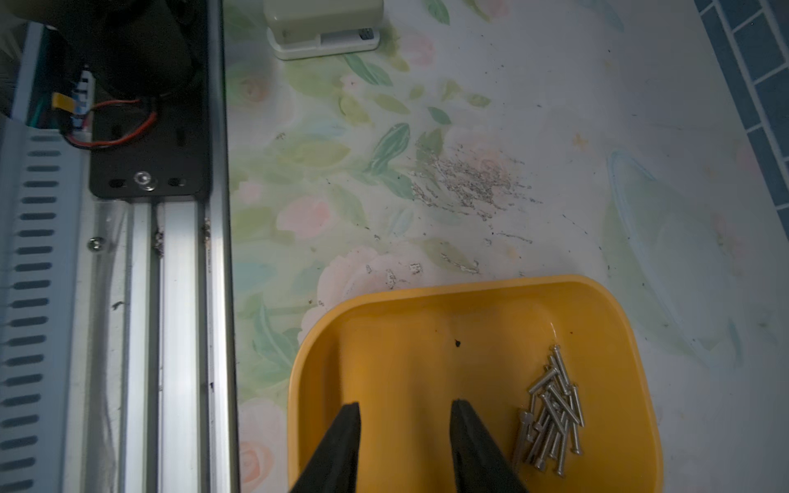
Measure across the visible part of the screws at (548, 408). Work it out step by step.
Physical span ≈ 5.1 cm
Endpoints: (529, 405), (582, 415)
Span in the image = √((582 − 529)² + (415 − 405)²) = 54 px
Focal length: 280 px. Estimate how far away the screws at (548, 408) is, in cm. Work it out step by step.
Depth = focal length × physical span ÷ span in the image = 280 × 5.1 ÷ 54 = 26.4 cm
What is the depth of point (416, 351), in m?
0.232
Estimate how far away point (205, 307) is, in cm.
21.0
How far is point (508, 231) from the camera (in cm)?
28.3
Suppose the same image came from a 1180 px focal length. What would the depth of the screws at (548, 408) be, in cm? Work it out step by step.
Depth = focal length × physical span ÷ span in the image = 1180 × 5.1 ÷ 54 = 111.4 cm
